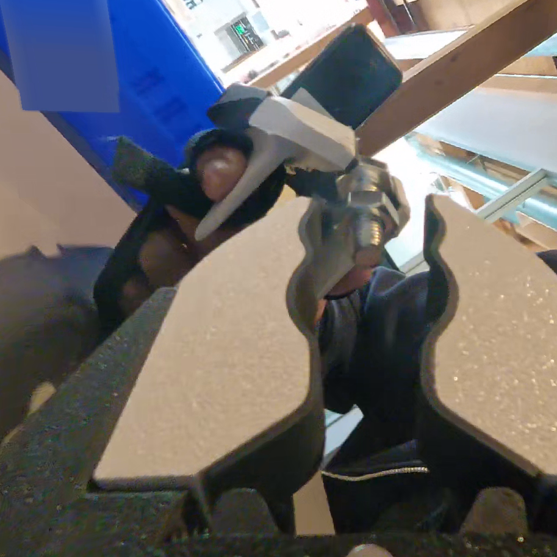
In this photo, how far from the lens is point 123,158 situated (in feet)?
0.590

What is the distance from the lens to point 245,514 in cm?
6.1

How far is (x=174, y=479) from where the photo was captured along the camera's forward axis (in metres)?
0.067

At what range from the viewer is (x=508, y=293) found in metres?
0.085

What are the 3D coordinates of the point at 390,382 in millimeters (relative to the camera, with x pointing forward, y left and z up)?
(418, -103, -88)

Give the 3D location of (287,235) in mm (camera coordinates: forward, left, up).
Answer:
(109, -4, 10)

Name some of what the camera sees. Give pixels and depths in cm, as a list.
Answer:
- silver bolt (369,230): 13.8 cm

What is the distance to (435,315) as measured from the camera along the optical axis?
9.8 cm

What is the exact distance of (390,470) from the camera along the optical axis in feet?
1.164

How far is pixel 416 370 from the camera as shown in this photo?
16.02 inches

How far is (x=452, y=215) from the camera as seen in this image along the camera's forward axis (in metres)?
0.108
